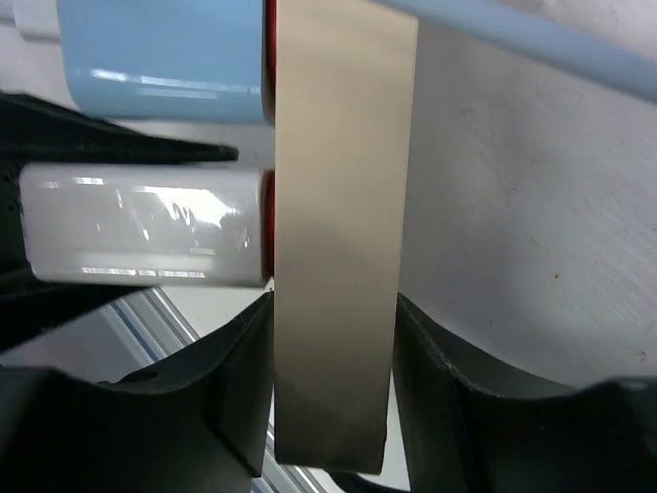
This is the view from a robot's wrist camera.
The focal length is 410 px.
Swiping on a touchscreen showing this image from the white charger block located at column 104, row 223 straight over to the beige socket strip, would the swipe go left or right? right
If the beige socket strip started tipping sideways toward the white charger block located at column 104, row 223, which side of the beige socket strip, right or left as the camera sees it, would need a brace? left
